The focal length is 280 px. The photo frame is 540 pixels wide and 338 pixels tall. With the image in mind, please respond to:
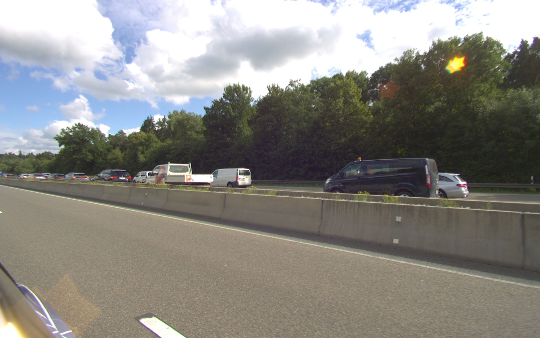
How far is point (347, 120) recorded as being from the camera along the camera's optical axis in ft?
118

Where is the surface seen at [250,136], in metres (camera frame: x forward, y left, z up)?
(54.05, 2.94, 5.88)

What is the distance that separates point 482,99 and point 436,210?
28670 mm

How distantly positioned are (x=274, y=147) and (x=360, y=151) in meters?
14.2

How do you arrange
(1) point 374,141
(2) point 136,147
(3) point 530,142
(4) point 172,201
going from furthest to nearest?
(2) point 136,147 > (1) point 374,141 > (3) point 530,142 > (4) point 172,201

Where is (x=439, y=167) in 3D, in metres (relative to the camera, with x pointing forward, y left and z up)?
(10.61, -6.58, 0.01)

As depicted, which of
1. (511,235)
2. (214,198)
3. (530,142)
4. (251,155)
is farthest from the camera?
(251,155)

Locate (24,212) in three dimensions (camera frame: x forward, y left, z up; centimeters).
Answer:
(1126, 968, -173)

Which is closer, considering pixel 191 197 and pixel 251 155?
pixel 191 197

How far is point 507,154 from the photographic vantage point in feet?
86.4

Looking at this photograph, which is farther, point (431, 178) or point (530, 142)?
point (530, 142)

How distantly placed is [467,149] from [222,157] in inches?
1446

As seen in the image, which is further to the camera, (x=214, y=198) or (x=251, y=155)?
(x=251, y=155)

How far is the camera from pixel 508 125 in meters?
24.9

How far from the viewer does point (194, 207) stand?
9.77m

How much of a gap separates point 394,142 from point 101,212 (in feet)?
104

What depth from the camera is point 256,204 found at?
792cm

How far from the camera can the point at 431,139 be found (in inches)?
1331

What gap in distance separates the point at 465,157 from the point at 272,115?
2664cm

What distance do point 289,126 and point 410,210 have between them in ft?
145

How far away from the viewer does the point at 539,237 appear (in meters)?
4.18

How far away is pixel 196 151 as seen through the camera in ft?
185

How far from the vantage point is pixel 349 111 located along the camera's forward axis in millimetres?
38865
